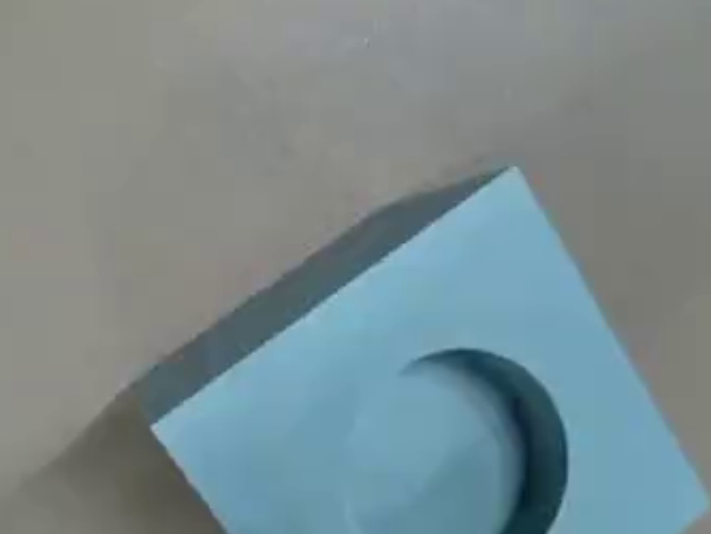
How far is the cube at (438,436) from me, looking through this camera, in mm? 179 millimeters
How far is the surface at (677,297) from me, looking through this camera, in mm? 275 millimeters
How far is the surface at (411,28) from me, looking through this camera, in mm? 251 millimeters
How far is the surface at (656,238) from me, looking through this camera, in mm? 273 millimeters
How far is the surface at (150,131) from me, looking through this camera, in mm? 229 millimeters
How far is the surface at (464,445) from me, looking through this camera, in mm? 181 millimeters
